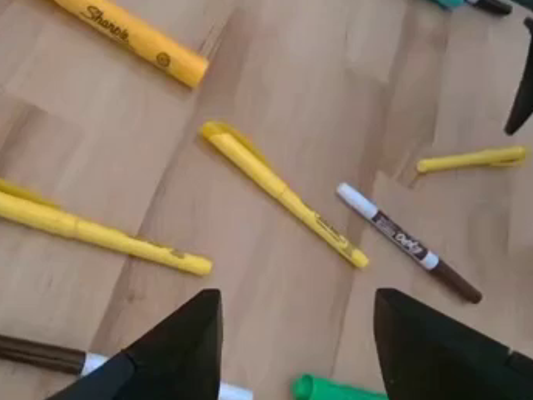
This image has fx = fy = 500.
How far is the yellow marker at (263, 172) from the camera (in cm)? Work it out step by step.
Actual size ≈ 13.5 cm
Opposite edges: (209, 123), (366, 263)
Size in the image = √((366 − 209)² + (263 − 123)²) = 210 px
Depth = focal length × actual size ÷ size in the image = 500 × 13.5 ÷ 210 = 32.1 cm
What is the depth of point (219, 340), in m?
0.098
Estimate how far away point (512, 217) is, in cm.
42.2
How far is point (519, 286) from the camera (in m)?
0.402
